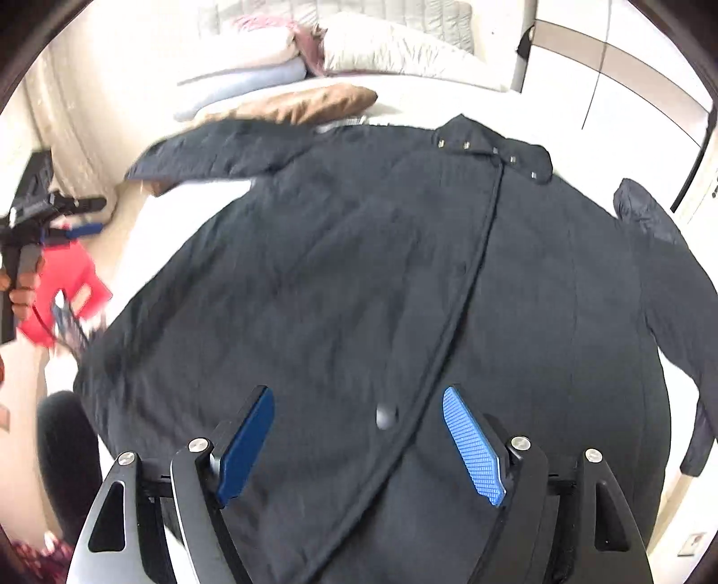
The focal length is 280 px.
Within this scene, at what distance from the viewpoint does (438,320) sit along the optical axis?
231mm

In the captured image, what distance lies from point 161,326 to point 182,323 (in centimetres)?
2.7

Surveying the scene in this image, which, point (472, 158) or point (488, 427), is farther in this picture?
point (472, 158)

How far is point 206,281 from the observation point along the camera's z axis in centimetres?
24.3

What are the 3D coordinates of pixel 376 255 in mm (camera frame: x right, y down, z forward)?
(17, -57, 265)

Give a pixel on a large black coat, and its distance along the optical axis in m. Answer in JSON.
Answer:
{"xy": [359, 279], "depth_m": 0.249}

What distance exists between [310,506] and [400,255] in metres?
0.234

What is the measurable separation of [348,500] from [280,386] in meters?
0.098

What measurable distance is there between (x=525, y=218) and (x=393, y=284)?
8.77 inches

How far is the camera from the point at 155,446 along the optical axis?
16.8 cm

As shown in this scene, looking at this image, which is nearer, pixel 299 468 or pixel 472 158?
pixel 299 468

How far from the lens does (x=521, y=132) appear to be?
1.927 feet

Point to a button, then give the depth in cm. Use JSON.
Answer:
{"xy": [386, 416], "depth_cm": 18.6}

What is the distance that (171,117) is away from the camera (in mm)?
739

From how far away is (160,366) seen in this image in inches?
7.97

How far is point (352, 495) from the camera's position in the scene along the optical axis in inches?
6.47

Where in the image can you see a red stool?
(67, 288)

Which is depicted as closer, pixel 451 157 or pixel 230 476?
pixel 230 476

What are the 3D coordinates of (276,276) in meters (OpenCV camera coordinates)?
(-0.075, -0.035, 0.244)

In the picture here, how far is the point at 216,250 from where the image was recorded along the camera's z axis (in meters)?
0.261
